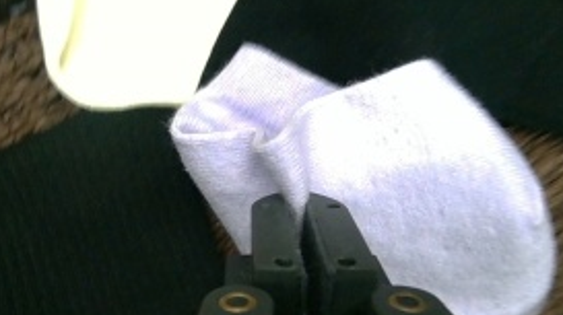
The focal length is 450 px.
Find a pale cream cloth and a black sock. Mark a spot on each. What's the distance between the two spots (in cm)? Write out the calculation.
Pale cream cloth: at (128, 29), depth ≈ 12.9 cm
Black sock: at (58, 268), depth ≈ 12.4 cm
Difference across the image ≈ 7.1 cm
Depth difference = 12.9 − 12.4 = 0.5 cm
Total distance = √(difference across the image² + depth difference²) = √(7.1² + 0.5²) = 7.1 cm
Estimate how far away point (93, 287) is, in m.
0.12
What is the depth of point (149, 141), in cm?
13.2
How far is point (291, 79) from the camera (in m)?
0.11
